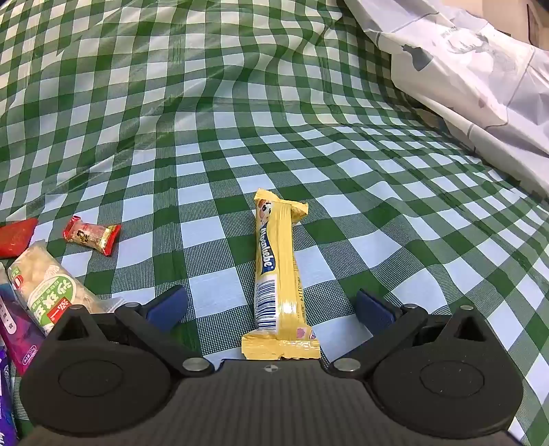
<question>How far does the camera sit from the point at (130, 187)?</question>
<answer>Approx. 9.9 inches.</answer>
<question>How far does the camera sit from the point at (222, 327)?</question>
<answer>Approx. 5.4 inches.</answer>
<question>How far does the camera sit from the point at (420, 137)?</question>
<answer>Approx. 15.8 inches.</answer>
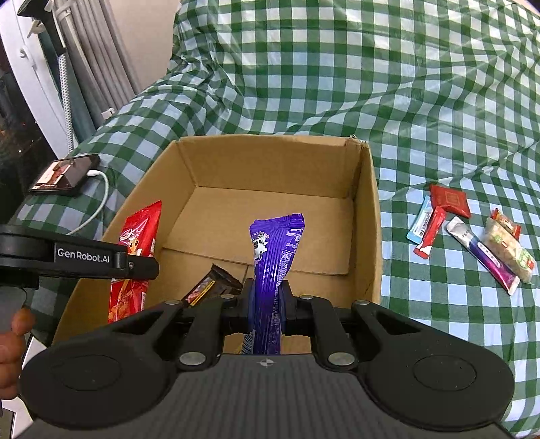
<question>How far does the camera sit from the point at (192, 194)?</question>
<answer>Approx. 16.2 inches.</answer>
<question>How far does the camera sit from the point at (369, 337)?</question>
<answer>Approx. 2.7 inches.</answer>
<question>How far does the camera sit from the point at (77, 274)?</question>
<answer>Approx. 4.3 inches.</answer>
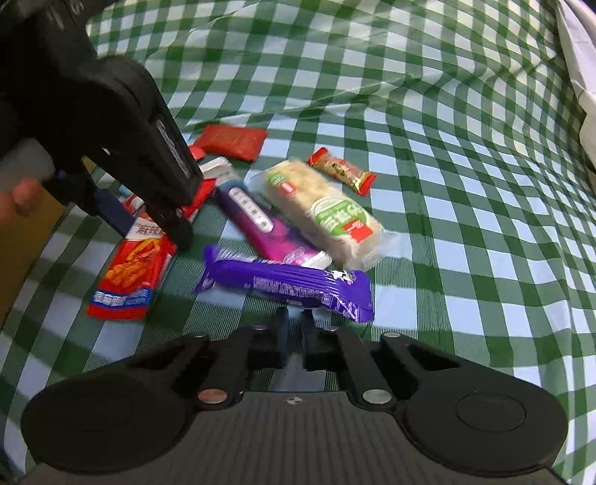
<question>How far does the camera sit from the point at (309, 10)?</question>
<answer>Approx. 11.6 inches.</answer>
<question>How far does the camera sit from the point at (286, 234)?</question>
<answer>Approx. 8.0 inches.</answer>
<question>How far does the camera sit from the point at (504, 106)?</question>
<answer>Approx. 13.9 inches.</answer>
